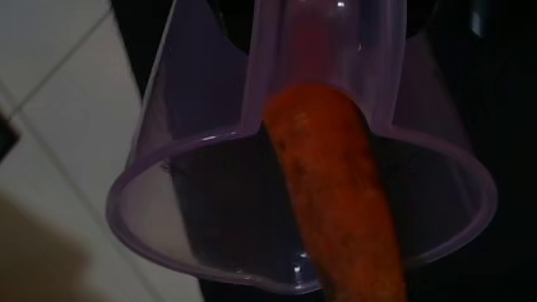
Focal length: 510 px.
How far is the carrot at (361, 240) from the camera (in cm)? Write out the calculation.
True size ≈ 2.0 cm
Endpoints: (311, 257), (395, 230)
Size in pixels = √((395 − 311)² + (257 − 230)²) = 88 px
Distance = focal length × true size ÷ size in pixels = 510 × 2.0 ÷ 88 = 11.6 cm
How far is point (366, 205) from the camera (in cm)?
10.8
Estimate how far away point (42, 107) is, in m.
0.842
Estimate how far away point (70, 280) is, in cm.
83.9
